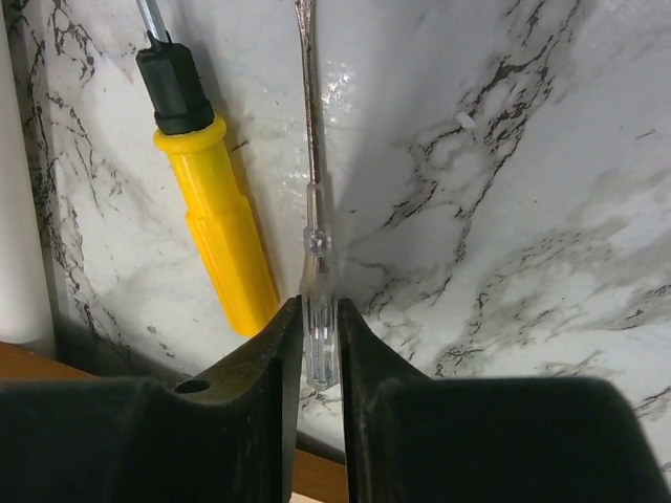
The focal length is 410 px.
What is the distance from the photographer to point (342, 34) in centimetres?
9.4

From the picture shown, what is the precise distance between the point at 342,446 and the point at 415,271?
13.4 cm

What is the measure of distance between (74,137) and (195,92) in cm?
6.1

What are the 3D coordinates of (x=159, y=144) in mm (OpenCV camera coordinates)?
(-46, -29, 106)

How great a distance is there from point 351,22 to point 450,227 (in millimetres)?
60

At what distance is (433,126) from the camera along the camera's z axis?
0.102 meters

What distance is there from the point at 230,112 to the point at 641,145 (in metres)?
0.102

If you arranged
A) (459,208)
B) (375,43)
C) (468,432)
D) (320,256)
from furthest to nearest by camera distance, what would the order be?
1. (320,256)
2. (459,208)
3. (375,43)
4. (468,432)

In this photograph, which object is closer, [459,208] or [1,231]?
[459,208]

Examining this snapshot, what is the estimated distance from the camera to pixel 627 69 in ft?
0.276

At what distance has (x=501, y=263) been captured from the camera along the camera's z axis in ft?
0.399

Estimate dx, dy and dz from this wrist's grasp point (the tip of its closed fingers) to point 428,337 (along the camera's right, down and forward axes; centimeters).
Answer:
(3.8, 1.1, 0.0)

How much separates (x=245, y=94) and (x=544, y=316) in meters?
0.112

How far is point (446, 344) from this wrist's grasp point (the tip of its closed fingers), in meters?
0.047

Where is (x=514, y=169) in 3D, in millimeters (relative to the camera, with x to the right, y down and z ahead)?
(44, -22, 103)

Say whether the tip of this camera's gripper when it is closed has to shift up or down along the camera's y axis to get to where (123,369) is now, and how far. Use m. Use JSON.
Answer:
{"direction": "down", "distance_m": 0.046}

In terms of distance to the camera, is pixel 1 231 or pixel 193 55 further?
pixel 1 231

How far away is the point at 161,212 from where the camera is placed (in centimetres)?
14.5

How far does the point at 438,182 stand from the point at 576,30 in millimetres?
44

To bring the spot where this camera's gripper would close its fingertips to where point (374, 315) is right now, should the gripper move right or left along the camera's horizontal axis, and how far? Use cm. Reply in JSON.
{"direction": "right", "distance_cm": 1.9}

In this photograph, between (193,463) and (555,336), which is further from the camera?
(555,336)

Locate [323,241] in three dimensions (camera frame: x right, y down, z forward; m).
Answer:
(-0.005, -0.004, 0.132)

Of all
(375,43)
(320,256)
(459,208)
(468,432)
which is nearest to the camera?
(468,432)

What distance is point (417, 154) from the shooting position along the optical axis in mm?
107

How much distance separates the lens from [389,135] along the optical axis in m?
0.106

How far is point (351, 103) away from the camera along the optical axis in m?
0.104

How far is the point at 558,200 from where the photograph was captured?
0.105m
